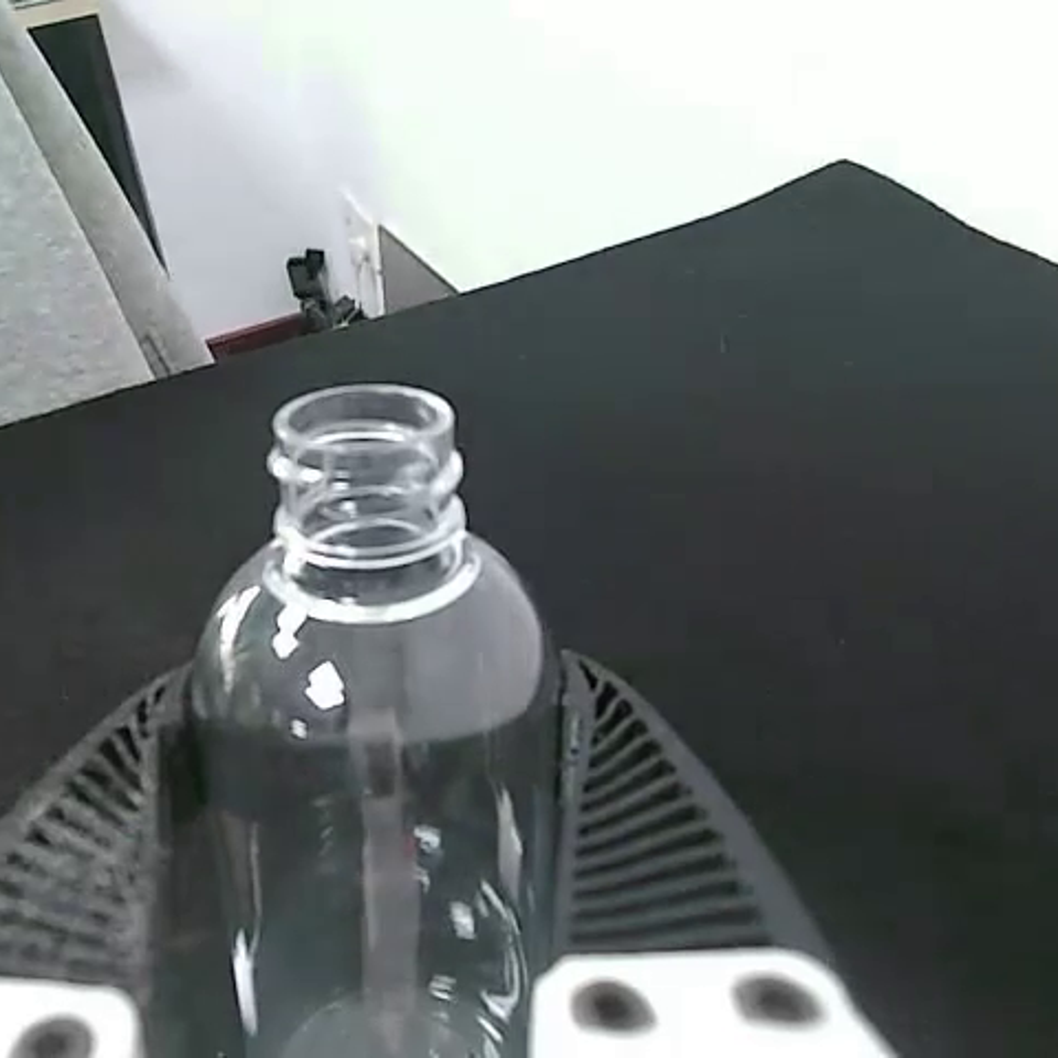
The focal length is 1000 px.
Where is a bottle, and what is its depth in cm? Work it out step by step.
Position in the image: (375, 715)
Endpoints: (192, 721), (558, 721)
Apparent span = 558 - 192 = 366 px
Real span ≈ 4.3 cm
Distance from the camera = focal length * real span / apparent span = 1000 * 4.3 / 366 = 11.7 cm
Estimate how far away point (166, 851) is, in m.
0.10
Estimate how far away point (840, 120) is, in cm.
50.9
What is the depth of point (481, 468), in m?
0.37
